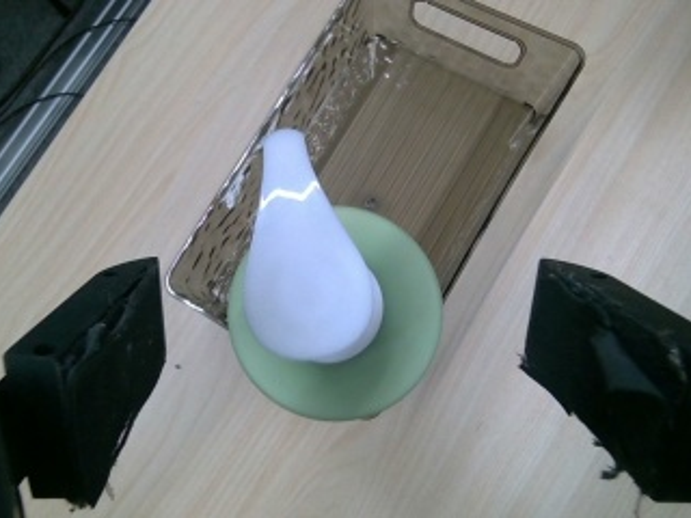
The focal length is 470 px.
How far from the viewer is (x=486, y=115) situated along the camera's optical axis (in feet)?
1.219

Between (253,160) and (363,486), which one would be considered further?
(363,486)

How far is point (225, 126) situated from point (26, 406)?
354 millimetres

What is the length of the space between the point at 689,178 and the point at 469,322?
189mm

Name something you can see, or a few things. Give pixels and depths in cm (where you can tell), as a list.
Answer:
- bin (454,119): 37.3 cm
- bottle (309,279)

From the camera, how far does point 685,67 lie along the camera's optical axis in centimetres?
37.3

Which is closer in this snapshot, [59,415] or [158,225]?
[59,415]

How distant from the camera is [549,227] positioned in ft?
1.169

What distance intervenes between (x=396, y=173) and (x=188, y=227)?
0.563 feet

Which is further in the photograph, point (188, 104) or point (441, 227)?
point (188, 104)

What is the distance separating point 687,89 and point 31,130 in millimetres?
1253

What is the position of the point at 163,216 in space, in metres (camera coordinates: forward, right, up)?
(0.376, -0.151, 0.035)

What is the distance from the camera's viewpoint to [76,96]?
3.544ft

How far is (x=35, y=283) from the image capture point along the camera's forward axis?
37.3 centimetres

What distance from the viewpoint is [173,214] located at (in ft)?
1.233

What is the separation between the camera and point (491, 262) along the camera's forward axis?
355 millimetres

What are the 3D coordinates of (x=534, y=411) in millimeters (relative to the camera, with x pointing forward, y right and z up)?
(339, 132, -107)

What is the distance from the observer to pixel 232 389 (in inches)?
13.89
